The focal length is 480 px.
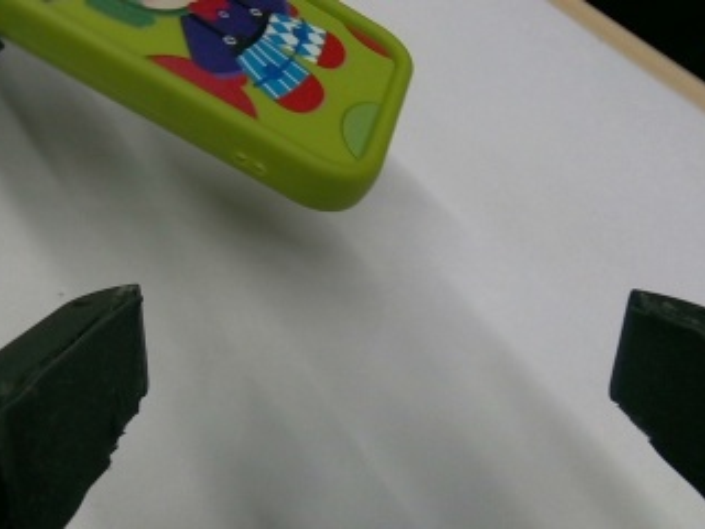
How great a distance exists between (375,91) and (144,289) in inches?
3.81

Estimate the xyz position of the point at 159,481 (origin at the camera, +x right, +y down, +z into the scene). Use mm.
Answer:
(-52, 59, 126)

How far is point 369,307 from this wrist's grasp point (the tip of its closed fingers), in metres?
0.06

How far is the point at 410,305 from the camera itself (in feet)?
0.58

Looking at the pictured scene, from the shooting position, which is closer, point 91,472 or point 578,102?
point 91,472

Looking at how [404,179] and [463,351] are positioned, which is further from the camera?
[404,179]

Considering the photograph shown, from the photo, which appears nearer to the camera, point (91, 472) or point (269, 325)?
point (91, 472)

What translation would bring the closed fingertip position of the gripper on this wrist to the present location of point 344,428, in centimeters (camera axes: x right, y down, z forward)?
(-0.6, 4.1, 3.3)

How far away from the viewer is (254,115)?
0.363 feet

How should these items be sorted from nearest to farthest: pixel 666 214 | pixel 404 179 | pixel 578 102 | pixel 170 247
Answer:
pixel 170 247 → pixel 404 179 → pixel 666 214 → pixel 578 102

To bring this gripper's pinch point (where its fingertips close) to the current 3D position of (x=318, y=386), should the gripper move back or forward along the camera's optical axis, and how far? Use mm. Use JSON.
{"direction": "forward", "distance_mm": 38}

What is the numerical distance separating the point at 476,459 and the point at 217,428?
80mm

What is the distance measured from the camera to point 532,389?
0.17m

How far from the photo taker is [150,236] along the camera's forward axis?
16.7 centimetres

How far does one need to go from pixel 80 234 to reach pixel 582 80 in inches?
11.23

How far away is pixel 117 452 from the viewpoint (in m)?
0.13

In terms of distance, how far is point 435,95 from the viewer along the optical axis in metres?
0.25

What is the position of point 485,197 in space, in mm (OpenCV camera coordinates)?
(59, -30, 216)

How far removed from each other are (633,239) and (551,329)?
74 millimetres

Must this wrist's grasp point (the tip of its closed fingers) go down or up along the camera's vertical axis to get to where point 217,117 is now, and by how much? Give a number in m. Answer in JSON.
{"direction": "up", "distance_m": 0.042}

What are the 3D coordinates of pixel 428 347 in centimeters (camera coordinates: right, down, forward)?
(2.6, 2.9, 16.8)

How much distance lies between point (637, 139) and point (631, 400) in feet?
0.75

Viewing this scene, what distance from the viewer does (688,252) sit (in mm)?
226

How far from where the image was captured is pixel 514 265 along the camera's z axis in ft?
0.65

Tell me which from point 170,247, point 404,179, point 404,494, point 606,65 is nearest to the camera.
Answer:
point 404,494

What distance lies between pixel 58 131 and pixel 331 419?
15.4 centimetres

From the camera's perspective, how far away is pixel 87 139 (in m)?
0.18
